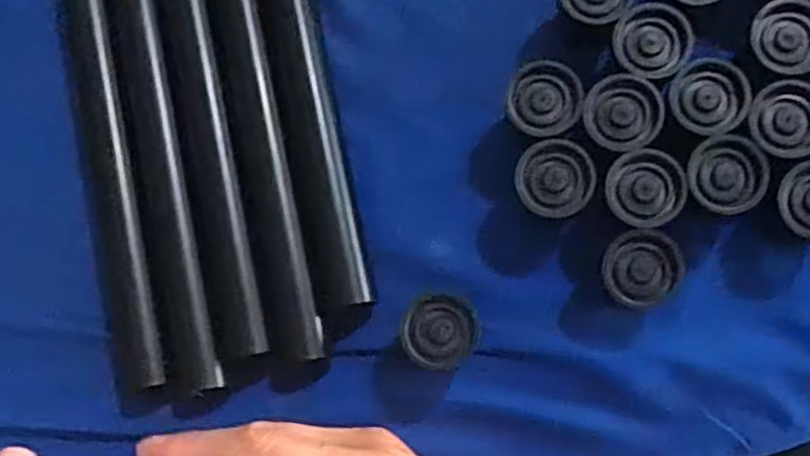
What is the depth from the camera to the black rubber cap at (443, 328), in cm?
33.5
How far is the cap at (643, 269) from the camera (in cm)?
33.1
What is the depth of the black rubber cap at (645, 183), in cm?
33.4
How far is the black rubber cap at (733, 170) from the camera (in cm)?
33.2
